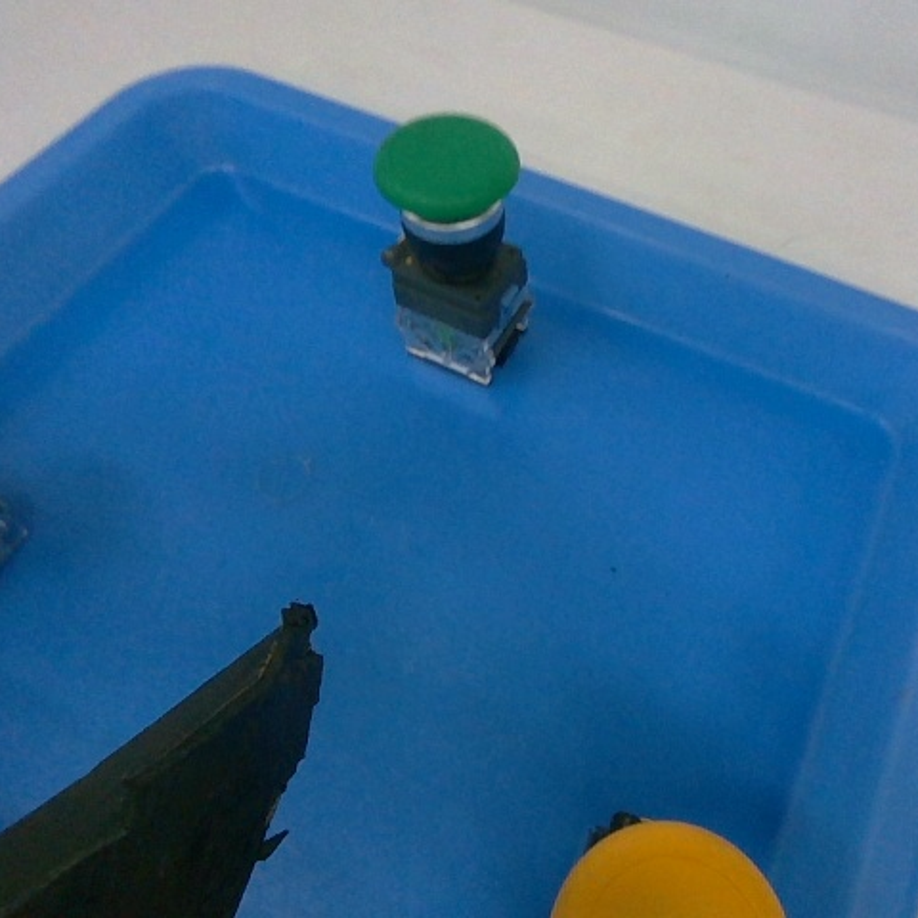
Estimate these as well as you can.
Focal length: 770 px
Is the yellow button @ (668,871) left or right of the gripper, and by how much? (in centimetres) I'd say 0.7 centimeters right.
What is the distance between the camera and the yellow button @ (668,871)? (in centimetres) 11.8 centimeters, roughly.
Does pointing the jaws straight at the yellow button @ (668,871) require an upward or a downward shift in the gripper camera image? Camera frame says down.
